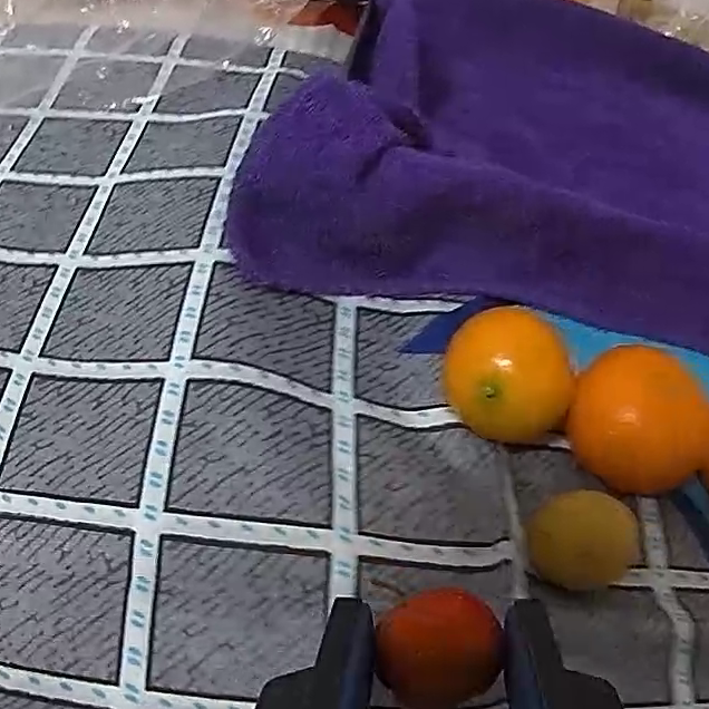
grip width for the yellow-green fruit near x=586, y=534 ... 2.6 centimetres
